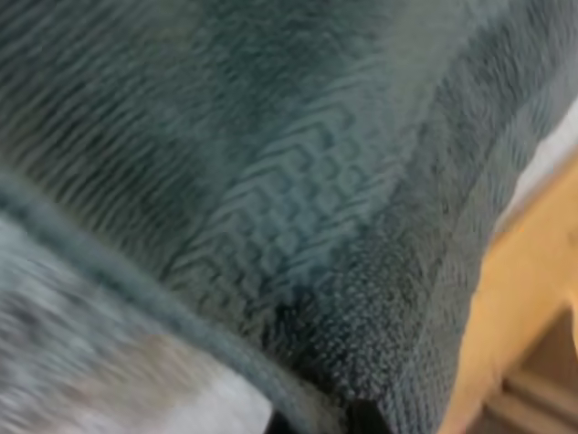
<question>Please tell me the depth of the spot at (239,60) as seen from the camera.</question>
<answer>10.0 cm</answer>
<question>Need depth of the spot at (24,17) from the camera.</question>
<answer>7.9 cm</answer>
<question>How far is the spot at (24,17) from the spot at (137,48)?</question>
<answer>1.6 cm</answer>
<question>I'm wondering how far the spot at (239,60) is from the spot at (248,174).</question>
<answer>2.0 cm</answer>
